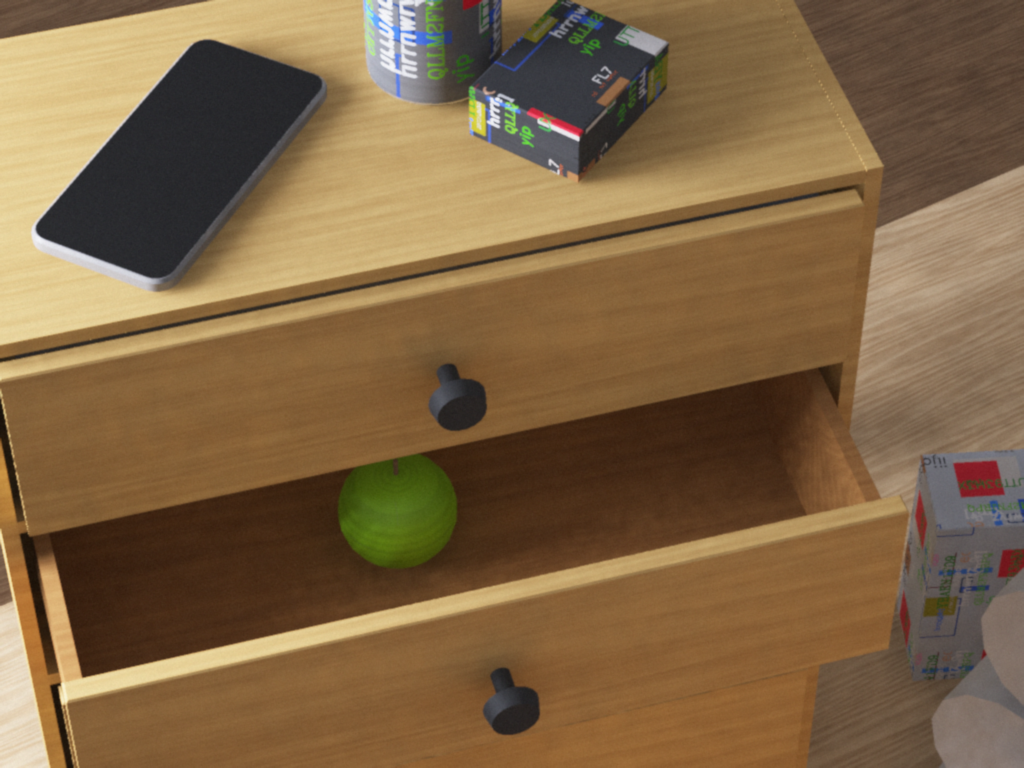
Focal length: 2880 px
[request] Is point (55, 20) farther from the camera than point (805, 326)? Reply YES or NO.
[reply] YES
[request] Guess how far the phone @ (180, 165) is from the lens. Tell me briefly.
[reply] The range from the camera to the phone @ (180, 165) is 4.4 feet.
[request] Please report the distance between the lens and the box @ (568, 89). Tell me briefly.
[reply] The range from the camera to the box @ (568, 89) is 4.4 feet.
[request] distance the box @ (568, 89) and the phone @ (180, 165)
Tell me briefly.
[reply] The box @ (568, 89) and the phone @ (180, 165) sit about 0.6 feet from each other.
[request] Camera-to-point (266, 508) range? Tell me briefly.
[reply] From where the picture was taken, point (266, 508) is about 5.0 feet away.
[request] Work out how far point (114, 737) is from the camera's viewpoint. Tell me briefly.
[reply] The depth of point (114, 737) is 4.4 feet.
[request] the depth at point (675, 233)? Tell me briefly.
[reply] Point (675, 233) appears at a camera distance of 4.4 feet.
